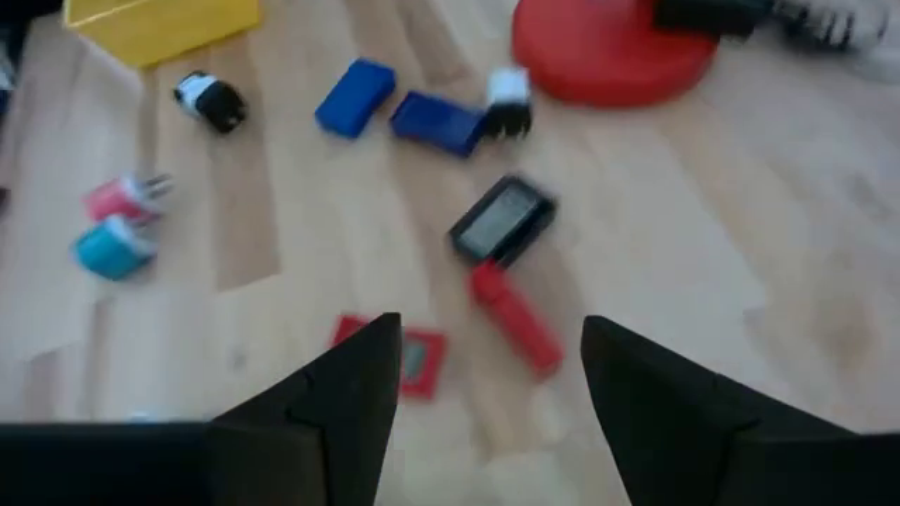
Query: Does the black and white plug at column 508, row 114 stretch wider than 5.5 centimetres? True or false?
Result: False
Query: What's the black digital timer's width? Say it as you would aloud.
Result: Four centimetres
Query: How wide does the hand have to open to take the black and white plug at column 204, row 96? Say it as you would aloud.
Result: Three centimetres
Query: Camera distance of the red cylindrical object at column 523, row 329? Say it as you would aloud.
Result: Twenty-two centimetres
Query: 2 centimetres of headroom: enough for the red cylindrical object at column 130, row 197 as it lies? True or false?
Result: False
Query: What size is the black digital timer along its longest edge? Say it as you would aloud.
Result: Six centimetres
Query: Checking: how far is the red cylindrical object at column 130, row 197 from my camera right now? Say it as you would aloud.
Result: Thirty-one centimetres
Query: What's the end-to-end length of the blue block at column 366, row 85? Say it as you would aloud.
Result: Seven centimetres
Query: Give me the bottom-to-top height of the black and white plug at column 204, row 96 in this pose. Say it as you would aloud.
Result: Three centimetres
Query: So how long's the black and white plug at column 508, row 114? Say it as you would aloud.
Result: Five centimetres
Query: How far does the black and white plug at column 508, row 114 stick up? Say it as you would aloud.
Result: Three centimetres
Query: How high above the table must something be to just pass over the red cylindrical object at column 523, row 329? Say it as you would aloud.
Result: Three centimetres
